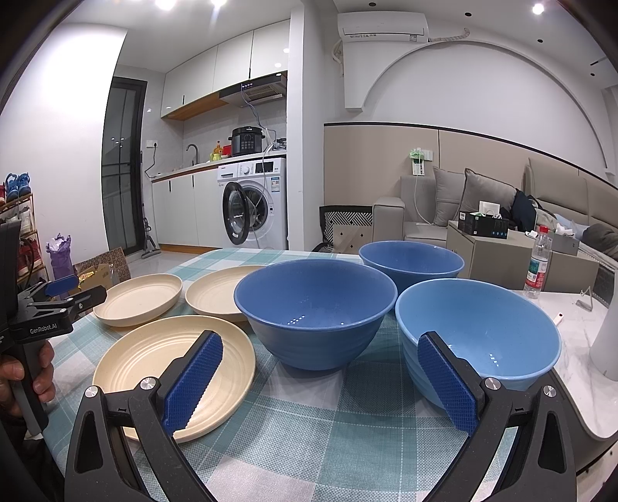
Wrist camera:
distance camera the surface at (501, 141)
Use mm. 1447
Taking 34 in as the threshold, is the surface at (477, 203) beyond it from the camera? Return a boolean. true
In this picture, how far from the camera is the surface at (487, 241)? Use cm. 63.8
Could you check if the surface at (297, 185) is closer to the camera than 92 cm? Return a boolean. false
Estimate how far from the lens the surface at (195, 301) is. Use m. 0.368
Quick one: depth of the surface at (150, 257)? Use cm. 222.2
